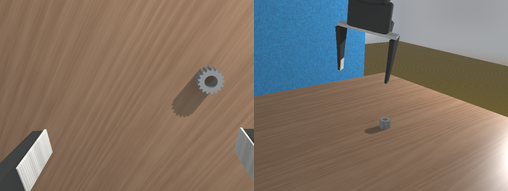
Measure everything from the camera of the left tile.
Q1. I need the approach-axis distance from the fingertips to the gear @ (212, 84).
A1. About 4.1 inches.

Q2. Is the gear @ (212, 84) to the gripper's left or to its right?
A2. Hmm, right.

